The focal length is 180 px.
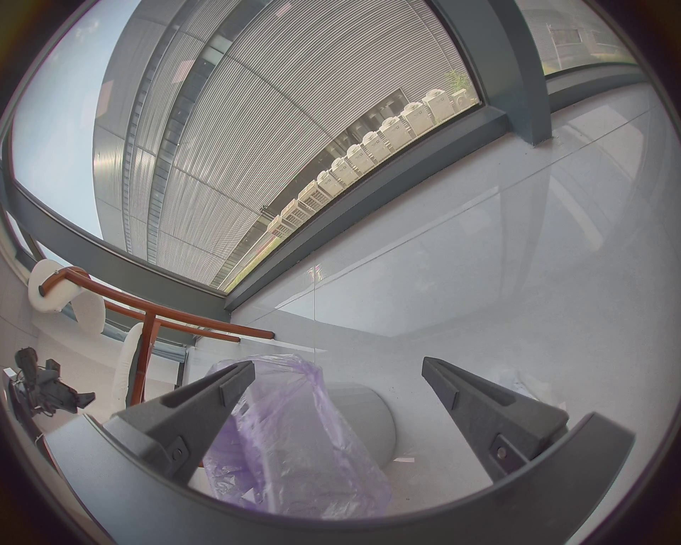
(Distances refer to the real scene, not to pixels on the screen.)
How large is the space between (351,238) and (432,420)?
15.90 inches

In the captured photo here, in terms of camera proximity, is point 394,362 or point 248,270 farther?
point 248,270

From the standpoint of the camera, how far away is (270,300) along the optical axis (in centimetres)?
64.3

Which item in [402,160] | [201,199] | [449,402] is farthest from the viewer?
[201,199]

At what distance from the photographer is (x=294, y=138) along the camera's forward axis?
0.343m

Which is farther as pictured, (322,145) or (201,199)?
(201,199)

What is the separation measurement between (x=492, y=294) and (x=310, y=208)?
472mm

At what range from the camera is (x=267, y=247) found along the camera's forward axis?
63.9 cm

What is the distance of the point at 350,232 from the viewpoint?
463 millimetres

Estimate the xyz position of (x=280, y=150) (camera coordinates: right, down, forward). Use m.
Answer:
(-0.134, -0.280, 0.363)

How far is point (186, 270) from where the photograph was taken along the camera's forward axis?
74.4 centimetres

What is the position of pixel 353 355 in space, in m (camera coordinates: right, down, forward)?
(0.028, 0.157, 0.334)

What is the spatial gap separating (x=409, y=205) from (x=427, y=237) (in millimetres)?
95

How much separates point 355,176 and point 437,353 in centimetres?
41.4

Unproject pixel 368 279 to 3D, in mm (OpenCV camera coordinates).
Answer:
(59, 12, 373)

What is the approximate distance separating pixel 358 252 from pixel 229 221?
1.414 ft

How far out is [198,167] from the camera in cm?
36.3

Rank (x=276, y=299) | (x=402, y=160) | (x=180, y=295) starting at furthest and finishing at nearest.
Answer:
(x=180, y=295) > (x=276, y=299) > (x=402, y=160)

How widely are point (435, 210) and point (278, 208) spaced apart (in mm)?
409

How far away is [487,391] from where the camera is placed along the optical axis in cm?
4.9

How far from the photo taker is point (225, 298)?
3.119 ft

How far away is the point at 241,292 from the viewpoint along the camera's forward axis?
775 millimetres

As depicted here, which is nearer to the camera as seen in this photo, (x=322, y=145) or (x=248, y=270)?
(x=322, y=145)
